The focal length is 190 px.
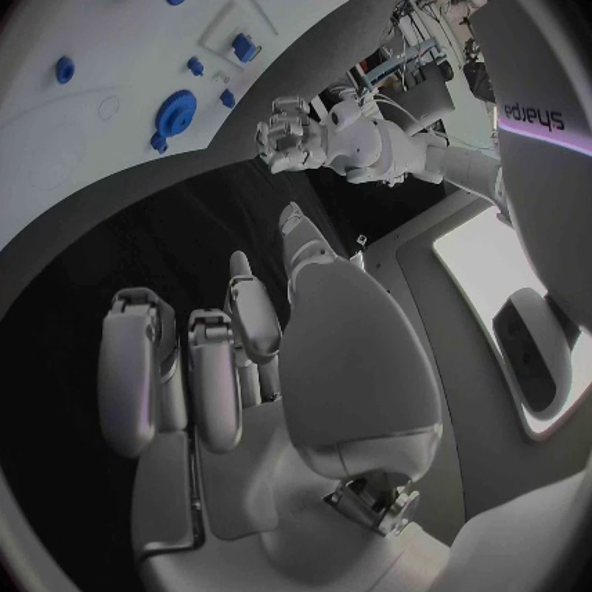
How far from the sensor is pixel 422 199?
8.371 feet

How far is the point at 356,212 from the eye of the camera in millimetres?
2927

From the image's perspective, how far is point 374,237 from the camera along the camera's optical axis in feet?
10.10

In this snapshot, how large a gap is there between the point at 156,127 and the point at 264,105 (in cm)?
31.1

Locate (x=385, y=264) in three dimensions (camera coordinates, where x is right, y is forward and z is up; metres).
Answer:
(1.321, 2.572, 0.363)

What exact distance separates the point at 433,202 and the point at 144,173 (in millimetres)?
3616

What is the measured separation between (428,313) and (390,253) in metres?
1.17

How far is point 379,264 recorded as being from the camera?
2.65 m

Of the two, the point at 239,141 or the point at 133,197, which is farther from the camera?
the point at 239,141

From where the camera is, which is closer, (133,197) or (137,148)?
(137,148)

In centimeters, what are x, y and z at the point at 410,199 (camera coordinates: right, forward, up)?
(190.5, 261.8, 126.4)

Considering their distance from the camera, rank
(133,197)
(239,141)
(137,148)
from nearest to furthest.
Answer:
(137,148)
(133,197)
(239,141)

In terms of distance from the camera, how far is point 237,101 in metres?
0.26

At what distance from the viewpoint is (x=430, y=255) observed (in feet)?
6.71

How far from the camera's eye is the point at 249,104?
12.36 inches

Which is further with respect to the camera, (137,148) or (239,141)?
(239,141)

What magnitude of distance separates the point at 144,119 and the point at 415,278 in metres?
2.51

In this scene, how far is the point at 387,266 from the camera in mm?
2501

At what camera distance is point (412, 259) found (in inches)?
88.01

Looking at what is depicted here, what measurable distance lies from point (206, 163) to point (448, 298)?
2.18m

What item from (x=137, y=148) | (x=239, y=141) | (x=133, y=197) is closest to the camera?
(x=137, y=148)

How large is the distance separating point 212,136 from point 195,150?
0.04 meters

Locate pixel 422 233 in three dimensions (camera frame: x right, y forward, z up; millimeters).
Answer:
(1890, 2360, 739)
